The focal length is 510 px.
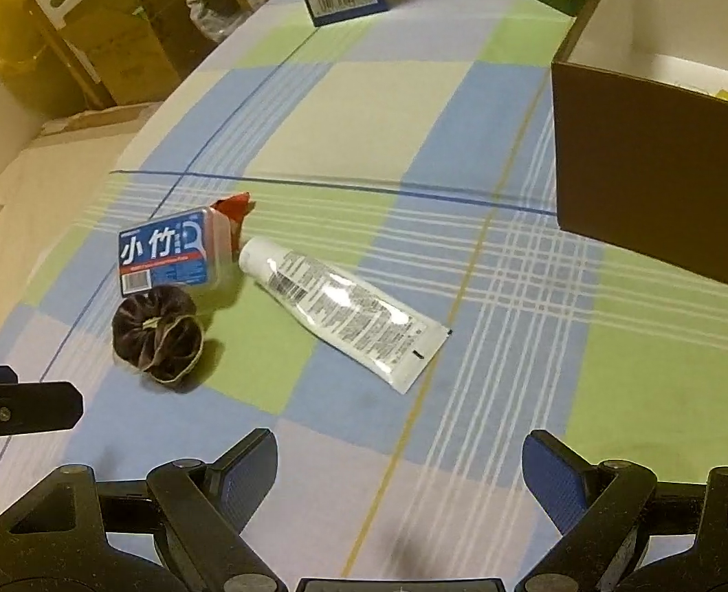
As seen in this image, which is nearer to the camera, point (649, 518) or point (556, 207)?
point (649, 518)

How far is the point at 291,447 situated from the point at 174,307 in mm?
118

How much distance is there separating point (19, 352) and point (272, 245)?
27.0cm

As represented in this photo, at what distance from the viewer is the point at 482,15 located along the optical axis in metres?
0.484

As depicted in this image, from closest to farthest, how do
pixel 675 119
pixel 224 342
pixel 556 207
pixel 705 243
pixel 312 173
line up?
1. pixel 675 119
2. pixel 705 243
3. pixel 556 207
4. pixel 224 342
5. pixel 312 173

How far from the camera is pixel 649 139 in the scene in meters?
0.208

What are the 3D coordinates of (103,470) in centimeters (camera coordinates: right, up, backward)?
(-17.0, -11.0, -28.9)

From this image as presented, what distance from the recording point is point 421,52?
46.4cm

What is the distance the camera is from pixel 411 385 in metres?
0.269

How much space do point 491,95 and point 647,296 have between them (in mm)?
223

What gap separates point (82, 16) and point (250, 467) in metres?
1.348

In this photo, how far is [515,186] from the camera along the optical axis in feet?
1.088

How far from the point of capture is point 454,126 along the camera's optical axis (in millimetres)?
385

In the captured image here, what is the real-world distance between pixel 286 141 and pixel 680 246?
0.325 m

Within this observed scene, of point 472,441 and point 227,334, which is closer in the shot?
point 472,441

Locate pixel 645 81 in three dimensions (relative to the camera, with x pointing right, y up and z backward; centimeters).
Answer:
(12.0, 9.5, -18.5)

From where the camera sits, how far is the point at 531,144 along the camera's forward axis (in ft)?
1.150

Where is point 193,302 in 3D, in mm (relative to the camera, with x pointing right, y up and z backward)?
(-111, -3, -322)

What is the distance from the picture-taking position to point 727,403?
0.685 ft

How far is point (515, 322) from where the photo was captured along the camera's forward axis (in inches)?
10.80

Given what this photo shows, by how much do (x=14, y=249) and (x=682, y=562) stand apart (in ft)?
4.470

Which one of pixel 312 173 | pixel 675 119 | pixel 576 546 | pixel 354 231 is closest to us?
pixel 576 546

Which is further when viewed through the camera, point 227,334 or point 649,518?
point 227,334
